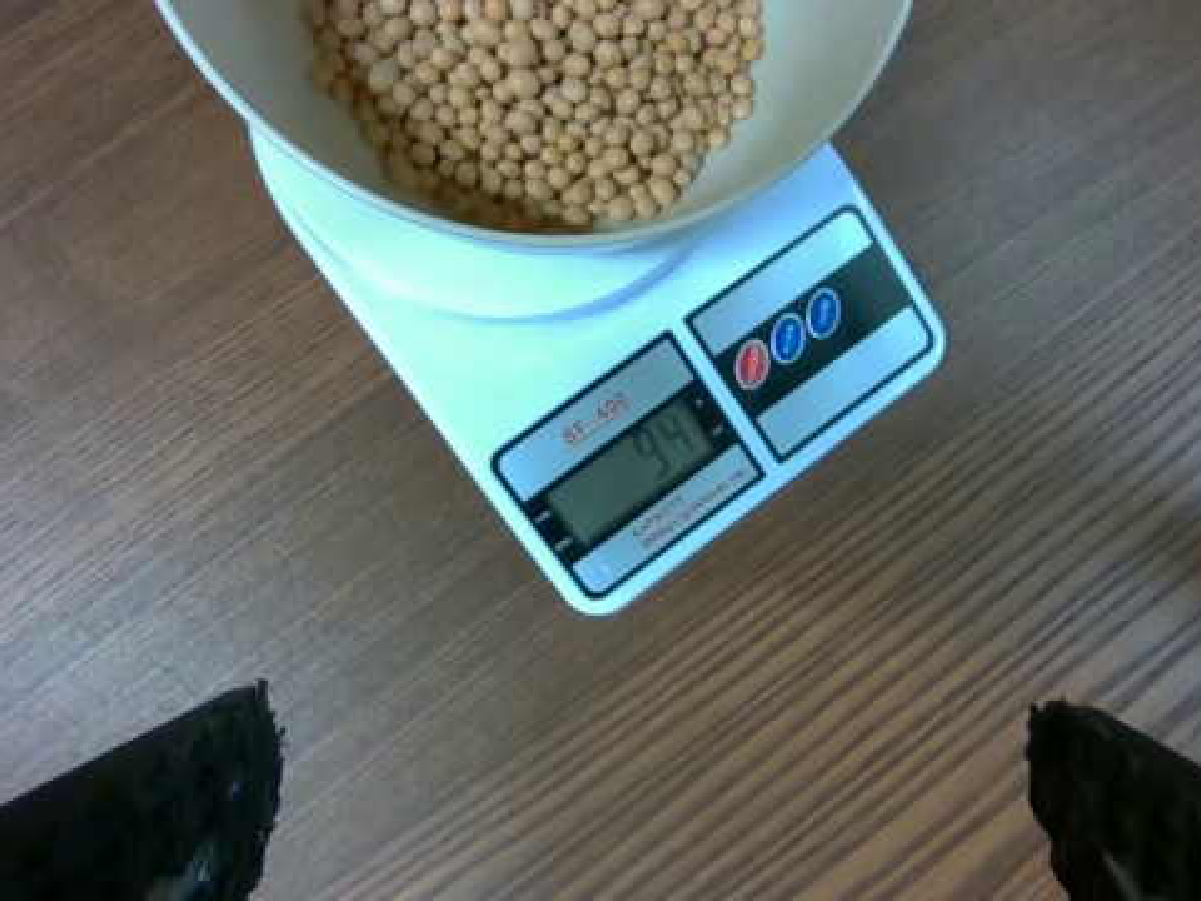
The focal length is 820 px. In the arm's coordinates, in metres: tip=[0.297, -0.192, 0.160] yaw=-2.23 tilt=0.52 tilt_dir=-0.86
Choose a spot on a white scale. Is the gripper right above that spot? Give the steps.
White scale: pixel (641, 376)
Where the gripper would land: (612, 585)
Offset right in the image ≈ 0.008 m
Offset up in the image ≈ 0.065 m
Image right, in the arm's axes = (cos(yaw), sin(yaw)) = (cos(-2.23), sin(-2.23)) = (-0.612, -0.790)
Image up, in the arm's axes = (-sin(yaw), cos(yaw)) = (0.790, -0.612)
Move = offset right · image right + offset up · image up = 0.008 · (-0.612, -0.790) + 0.065 · (0.790, -0.612) = (0.046, -0.046) m
Goal = tip + move = (0.297, -0.192) + (0.046, -0.046) = (0.343, -0.238) m
Length of the move = √(0.046² + (-0.046)²) = 0.065 m
Lined up (within 0.02 m)? 0.065 ≥ 0.02, so no
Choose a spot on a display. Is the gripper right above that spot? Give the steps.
Display: pixel (659, 451)
Where the gripper would land: (612, 585)
Offset right in the image ≈ 0.014 m
Offset up in the image ≈ 0.042 m
Image right, in the arm's axes = (cos(yaw), sin(yaw)) = (cos(-2.23), sin(-2.23)) = (-0.612, -0.790)
Image up, in the arm's axes = (-sin(yaw), cos(yaw)) = (0.790, -0.612)
Move = offset right · image right + offset up · image up = 0.014 · (-0.612, -0.790) + 0.042 · (0.790, -0.612) = (0.025, -0.037) m
Goal = tip + move = (0.297, -0.192) + (0.025, -0.037) = (0.322, -0.229) m
Length of the move = √(0.025² + (-0.037)²) = 0.045 m
Lined up (within 0.02 m)? 0.045 ≥ 0.02, so no
